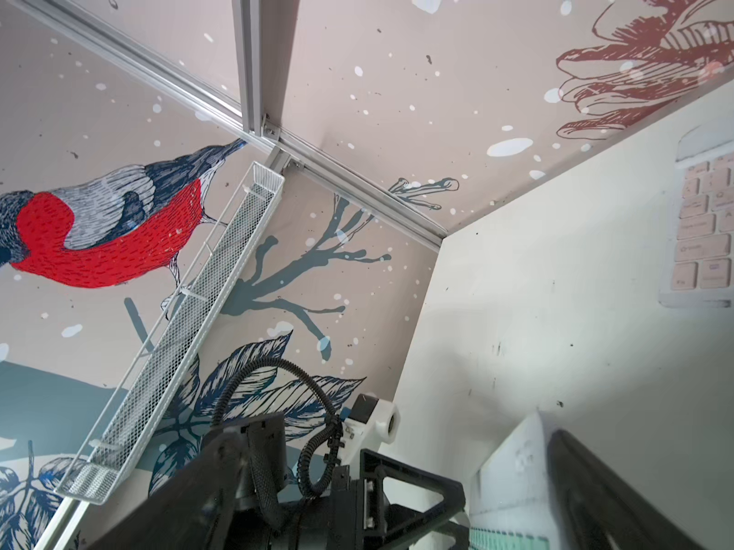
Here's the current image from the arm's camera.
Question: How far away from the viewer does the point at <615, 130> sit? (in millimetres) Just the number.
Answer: 334

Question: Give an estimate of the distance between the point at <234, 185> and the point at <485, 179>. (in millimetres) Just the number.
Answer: 453

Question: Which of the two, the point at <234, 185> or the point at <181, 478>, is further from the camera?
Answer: point at <234, 185>

